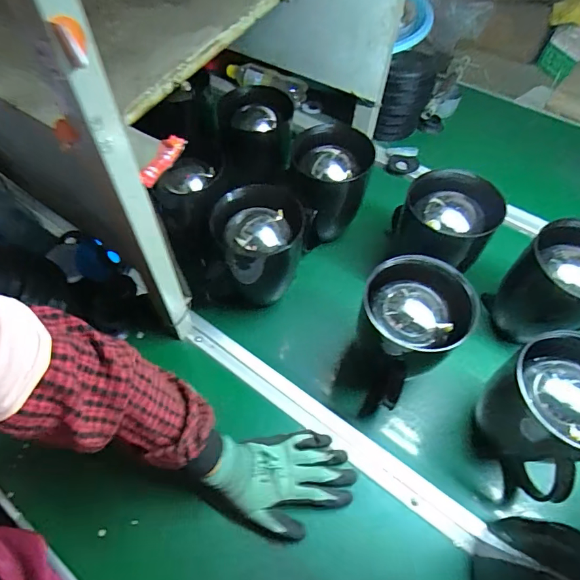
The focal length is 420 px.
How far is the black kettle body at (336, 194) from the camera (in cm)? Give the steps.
Edge pixels: (331, 123), (331, 243)
True size ~ 20.5 cm
Apparent size = 243 - 123 = 120 px
Distance = focal length * true size / apparent size = 420 * 20.5 / 120 = 71.8 cm
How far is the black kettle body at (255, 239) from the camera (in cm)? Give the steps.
Edge pixels: (255, 184), (255, 308)
True size ~ 19.6 cm
Apparent size = 308 - 184 = 124 px
Distance = focal length * true size / apparent size = 420 * 19.6 / 124 = 66.4 cm
